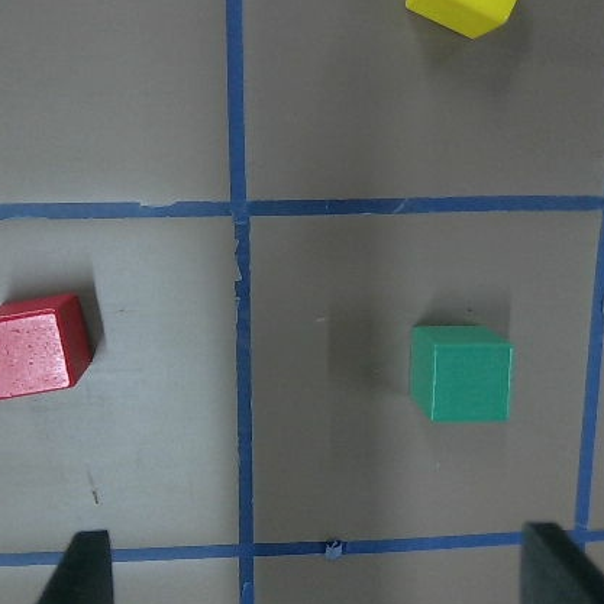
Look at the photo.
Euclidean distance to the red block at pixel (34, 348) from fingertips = 26.7 centimeters
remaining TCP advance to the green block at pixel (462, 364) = 24.4 centimeters
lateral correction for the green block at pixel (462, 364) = right
